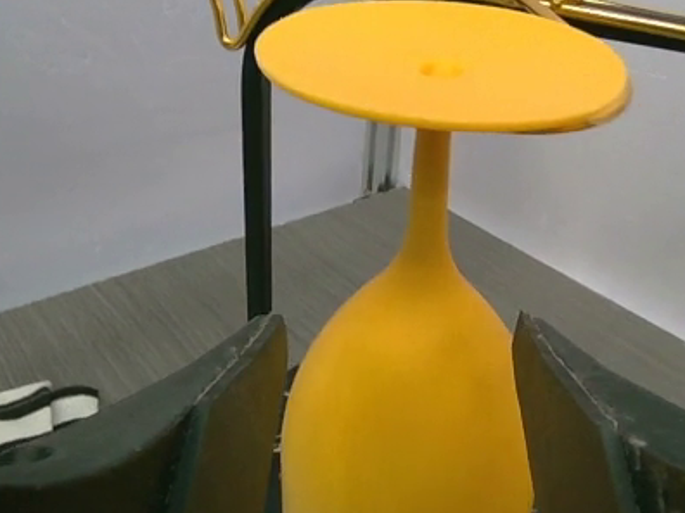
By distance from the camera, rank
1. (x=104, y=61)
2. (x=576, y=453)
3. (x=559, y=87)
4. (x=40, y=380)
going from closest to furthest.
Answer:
1. (x=576, y=453)
2. (x=559, y=87)
3. (x=40, y=380)
4. (x=104, y=61)

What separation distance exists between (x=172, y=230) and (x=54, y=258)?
0.338 feet

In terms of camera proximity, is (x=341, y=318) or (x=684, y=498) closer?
(x=684, y=498)

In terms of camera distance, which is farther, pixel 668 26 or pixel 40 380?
pixel 40 380

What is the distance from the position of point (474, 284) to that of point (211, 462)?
19.79 inches

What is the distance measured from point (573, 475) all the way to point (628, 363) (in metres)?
0.442

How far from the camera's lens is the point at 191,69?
59.3cm

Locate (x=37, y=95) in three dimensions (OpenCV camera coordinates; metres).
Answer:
(-0.228, -0.121, 0.529)

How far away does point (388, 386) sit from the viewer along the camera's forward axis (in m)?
0.159

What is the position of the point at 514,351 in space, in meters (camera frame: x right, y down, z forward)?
(0.039, 0.021, 0.150)

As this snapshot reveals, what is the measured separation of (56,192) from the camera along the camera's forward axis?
56.9cm

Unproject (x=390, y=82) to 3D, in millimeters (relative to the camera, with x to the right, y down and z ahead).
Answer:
(9, -31, 120)

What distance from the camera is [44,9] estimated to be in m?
0.506

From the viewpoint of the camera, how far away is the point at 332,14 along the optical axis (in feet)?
0.494

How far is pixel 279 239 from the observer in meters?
0.630

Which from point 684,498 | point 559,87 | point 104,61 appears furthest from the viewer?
point 104,61

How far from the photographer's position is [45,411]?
42.0 centimetres

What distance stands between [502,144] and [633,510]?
0.603 metres

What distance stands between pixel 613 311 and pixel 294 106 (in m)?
0.356

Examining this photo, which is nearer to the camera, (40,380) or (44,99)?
(40,380)

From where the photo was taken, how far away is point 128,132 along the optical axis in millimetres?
584

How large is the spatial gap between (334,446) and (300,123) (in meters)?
0.551

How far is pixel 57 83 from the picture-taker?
0.534m
